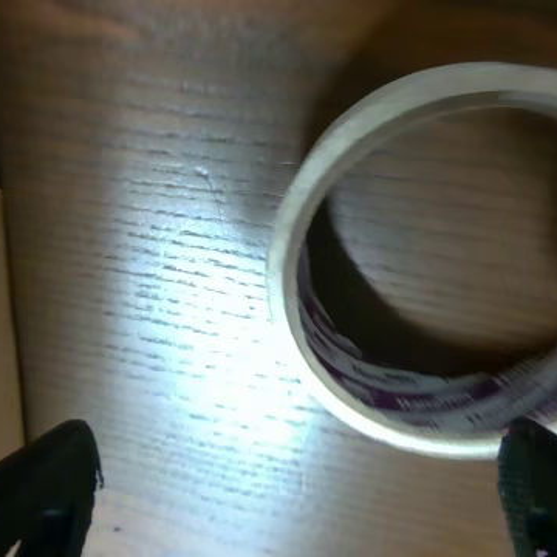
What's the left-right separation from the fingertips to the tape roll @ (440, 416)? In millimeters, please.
Right: 37 mm.
